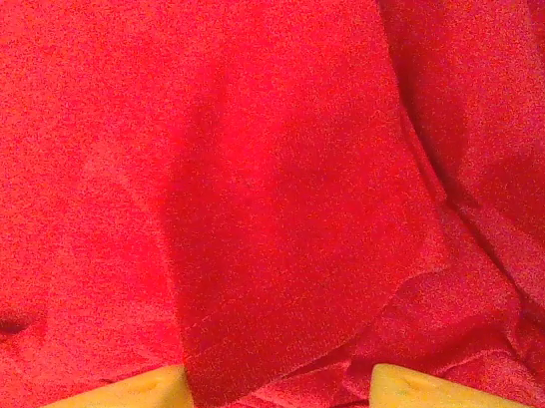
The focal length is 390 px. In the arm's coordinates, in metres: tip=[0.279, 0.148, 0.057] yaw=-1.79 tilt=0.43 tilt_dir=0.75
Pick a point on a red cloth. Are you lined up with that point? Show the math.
Red cloth: at (396, 167)
Spot straight below the gripper: (320, 322)
Error right in the picture ≈ 0.022 m
Error up in the picture ≈ 0.050 m
Picture right, in the arm's axes = (cos(yaw), sin(yaw)) = (cos(-1.79), sin(-1.79)) = (-0.217, -0.976)
Picture up, in the arm's axes = (-sin(yaw), cos(yaw)) = (0.976, -0.217)
Move = error right × picture right + error up × picture up = 0.022 × (-0.217, -0.976) + 0.050 × (0.976, -0.217) = (0.044, -0.032) m
New position = tip + move = (0.279, 0.148) + (0.044, -0.032) = (0.323, 0.116) m
Distance to move = √(0.044² + (-0.032)²) = 0.054 m
Lined up (within 0.02 m)? 0.054 ≥ 0.02, so no
